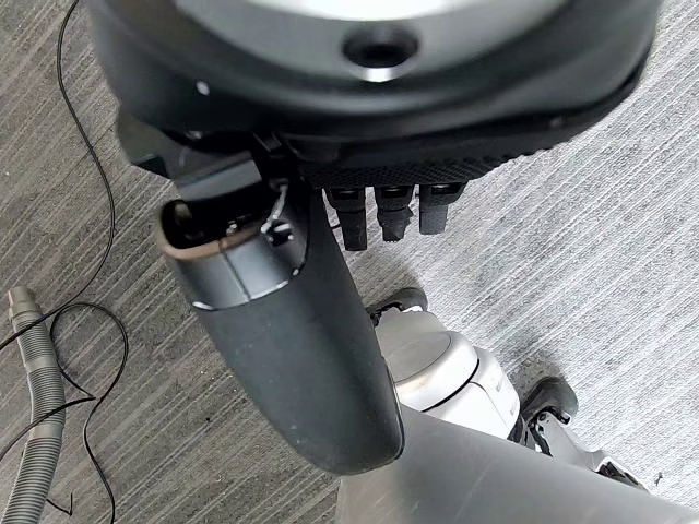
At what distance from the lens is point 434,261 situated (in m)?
0.57

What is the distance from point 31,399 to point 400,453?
0.78 metres

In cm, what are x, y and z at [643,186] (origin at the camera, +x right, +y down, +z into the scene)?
(47.9, -14.2, 53.5)

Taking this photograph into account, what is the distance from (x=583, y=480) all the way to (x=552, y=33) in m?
0.14

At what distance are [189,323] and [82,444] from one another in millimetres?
343

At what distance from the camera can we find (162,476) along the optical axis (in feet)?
2.13

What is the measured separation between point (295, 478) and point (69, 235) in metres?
0.62

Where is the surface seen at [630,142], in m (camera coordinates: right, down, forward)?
(0.455, -0.211, 0.532)

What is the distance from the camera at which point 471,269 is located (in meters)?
0.57

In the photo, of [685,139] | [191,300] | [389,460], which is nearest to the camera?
[191,300]

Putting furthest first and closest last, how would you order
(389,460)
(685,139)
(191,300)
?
(685,139), (389,460), (191,300)

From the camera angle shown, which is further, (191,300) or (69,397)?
(69,397)

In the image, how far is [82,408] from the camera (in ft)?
2.14

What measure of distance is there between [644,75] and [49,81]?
1027 mm

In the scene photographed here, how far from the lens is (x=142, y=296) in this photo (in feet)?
2.04

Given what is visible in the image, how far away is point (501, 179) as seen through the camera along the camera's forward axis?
1.811 feet

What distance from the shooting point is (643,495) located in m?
0.12

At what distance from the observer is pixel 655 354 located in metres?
0.56

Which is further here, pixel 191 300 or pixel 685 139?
pixel 685 139

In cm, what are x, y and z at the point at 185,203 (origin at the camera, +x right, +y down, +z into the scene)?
(-3.7, -1.6, 7.5)

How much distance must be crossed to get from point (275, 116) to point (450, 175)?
0.137 ft

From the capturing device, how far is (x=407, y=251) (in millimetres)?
573
